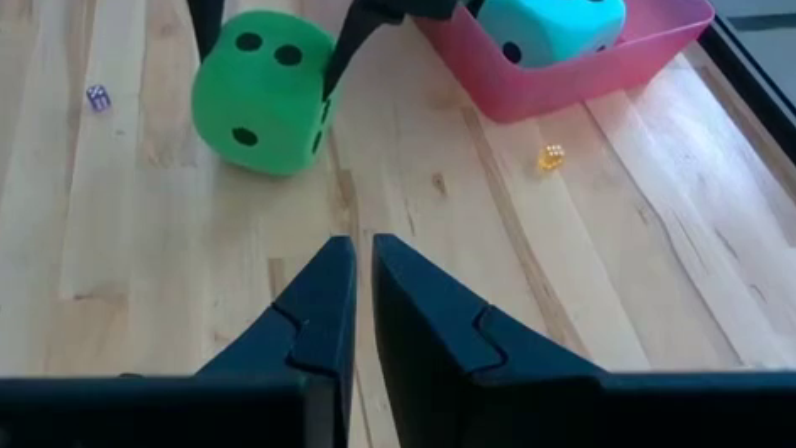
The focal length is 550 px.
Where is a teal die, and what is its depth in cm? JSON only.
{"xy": [551, 10], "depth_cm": 38.4}
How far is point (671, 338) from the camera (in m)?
0.336
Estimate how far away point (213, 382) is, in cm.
3.6
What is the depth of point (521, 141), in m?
0.422
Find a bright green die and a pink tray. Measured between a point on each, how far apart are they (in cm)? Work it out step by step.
Bright green die: pixel (264, 92), depth ~ 32.9 cm
Pink tray: pixel (594, 85), depth ~ 42.8 cm
Offset in the image plane ~ 24.8 cm
Depth offset = 42.8 - 32.9 = 9.9 cm
Straight-line distance = sqrt(offset in the image plane**2 + depth offset**2) = sqrt(24.8**2 + 9.9**2) = 26.7 cm
